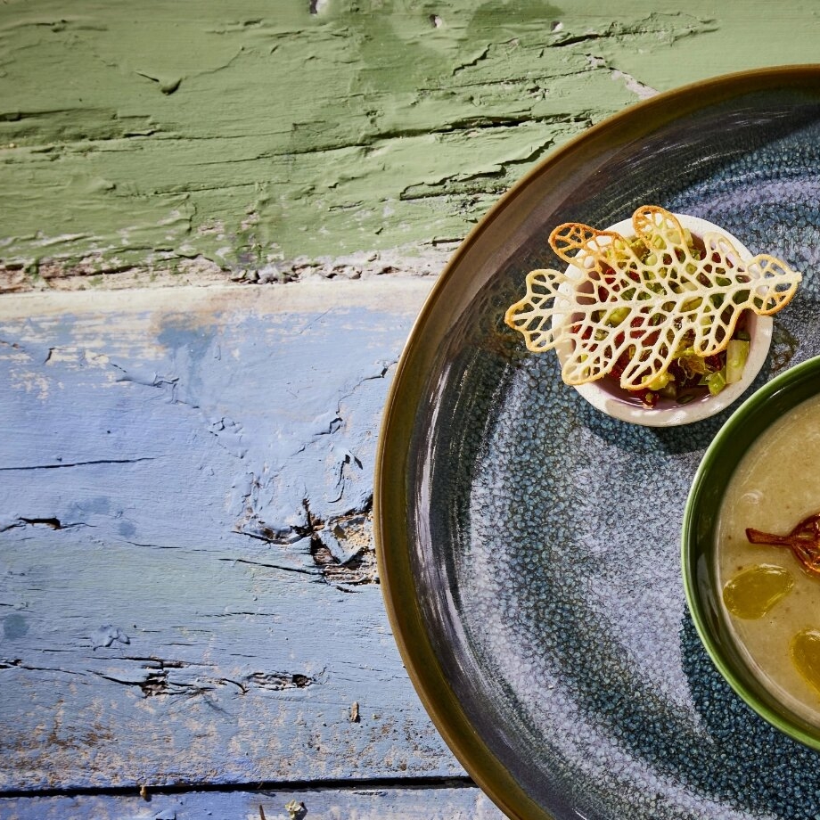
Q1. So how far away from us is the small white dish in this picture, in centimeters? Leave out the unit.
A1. 37

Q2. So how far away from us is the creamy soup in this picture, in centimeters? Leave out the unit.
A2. 37

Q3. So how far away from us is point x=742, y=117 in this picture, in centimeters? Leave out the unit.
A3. 38

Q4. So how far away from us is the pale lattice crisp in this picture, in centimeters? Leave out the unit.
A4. 37

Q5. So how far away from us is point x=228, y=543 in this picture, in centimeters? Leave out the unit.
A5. 44

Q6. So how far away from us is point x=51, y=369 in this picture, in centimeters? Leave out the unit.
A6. 45

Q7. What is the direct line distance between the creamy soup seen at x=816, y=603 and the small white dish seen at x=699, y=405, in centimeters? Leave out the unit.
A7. 7

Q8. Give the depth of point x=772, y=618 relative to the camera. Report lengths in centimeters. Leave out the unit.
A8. 37

